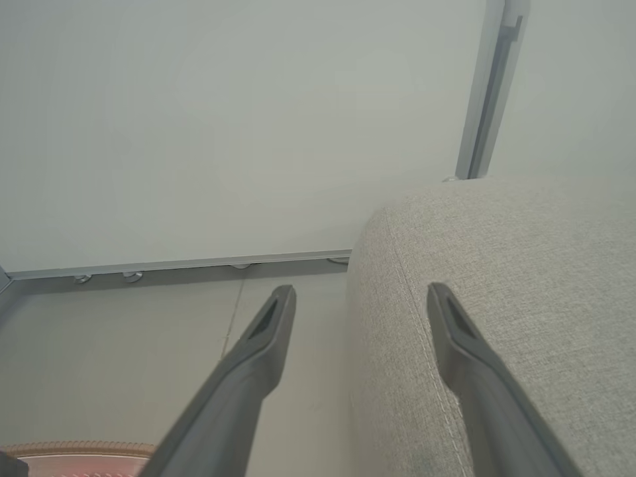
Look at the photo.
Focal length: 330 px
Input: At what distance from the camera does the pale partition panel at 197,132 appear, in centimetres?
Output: 58.6 centimetres
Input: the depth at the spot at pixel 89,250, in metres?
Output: 0.708 metres
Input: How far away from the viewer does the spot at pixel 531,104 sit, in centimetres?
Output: 57.0 centimetres
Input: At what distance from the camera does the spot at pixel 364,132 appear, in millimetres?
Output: 594 millimetres
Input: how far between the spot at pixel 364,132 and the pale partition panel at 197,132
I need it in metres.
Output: 0.283 metres
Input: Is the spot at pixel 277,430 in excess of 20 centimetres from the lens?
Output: Yes
